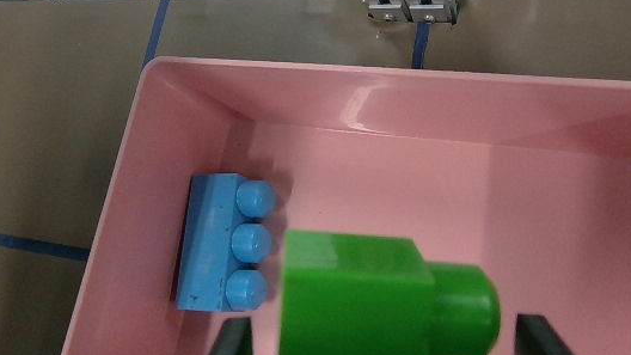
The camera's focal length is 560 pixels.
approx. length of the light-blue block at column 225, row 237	3.7 in
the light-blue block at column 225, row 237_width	2.4 in
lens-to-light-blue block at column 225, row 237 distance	15.2 in
